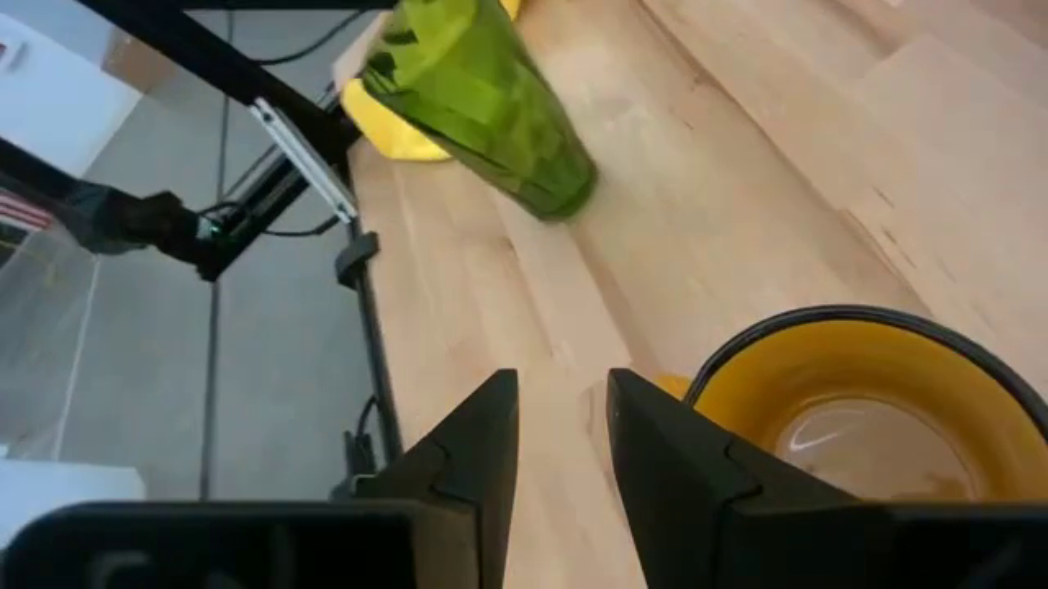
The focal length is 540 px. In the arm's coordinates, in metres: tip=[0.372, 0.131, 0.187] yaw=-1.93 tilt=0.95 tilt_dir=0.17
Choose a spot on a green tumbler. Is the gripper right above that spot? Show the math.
Green tumbler: at (449, 72)
Spot straight below the gripper: (782, 476)
Offset right in the picture ≈ -0.097 m
Offset up in the picture ≈ 0.194 m
Picture right, in the arm's axes = (cos(yaw), sin(yaw)) = (cos(-1.93), sin(-1.93)) = (-0.352, -0.936)
Picture up, in the arm's axes = (-sin(yaw), cos(yaw)) = (0.936, -0.352)
Move = offset right · picture right + offset up · picture up = -0.097 · (-0.352, -0.936) + 0.194 · (0.936, -0.352) = (0.216, 0.023) m
Target = tip + move = (0.372, 0.131) + (0.216, 0.023) = (0.588, 0.154) m
Distance to move = √(0.216² + 0.023²) = 0.217 m
Lined up (within 0.02 m)? 0.217 ≥ 0.02, so no
